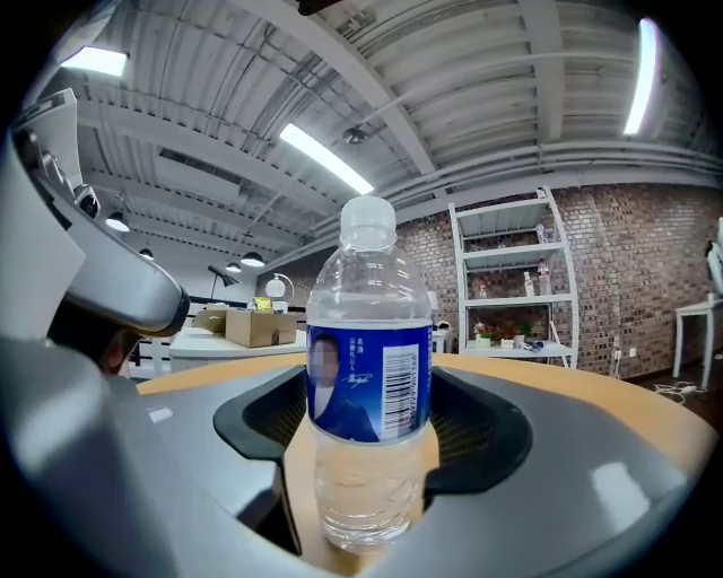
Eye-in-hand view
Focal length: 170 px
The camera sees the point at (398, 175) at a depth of 2.3 m.
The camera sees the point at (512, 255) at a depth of 1.2 m.
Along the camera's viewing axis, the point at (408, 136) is 1.3 m out.
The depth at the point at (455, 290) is 2.0 m.
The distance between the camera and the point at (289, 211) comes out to 3.1 m.
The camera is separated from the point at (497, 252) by 1.2 m.
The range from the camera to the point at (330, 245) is 3.7 m.
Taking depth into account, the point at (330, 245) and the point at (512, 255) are 3.3 m apart.
